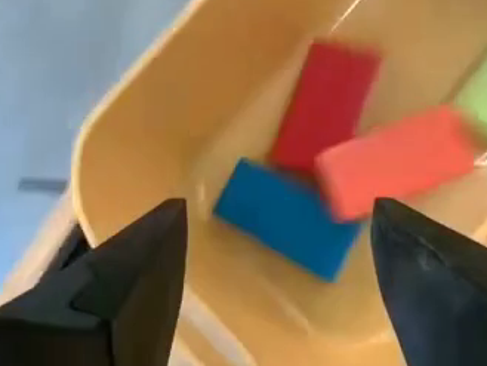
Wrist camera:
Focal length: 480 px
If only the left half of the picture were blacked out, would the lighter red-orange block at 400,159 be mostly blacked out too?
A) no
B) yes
A
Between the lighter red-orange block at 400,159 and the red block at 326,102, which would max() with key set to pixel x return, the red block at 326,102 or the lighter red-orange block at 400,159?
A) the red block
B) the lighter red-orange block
B
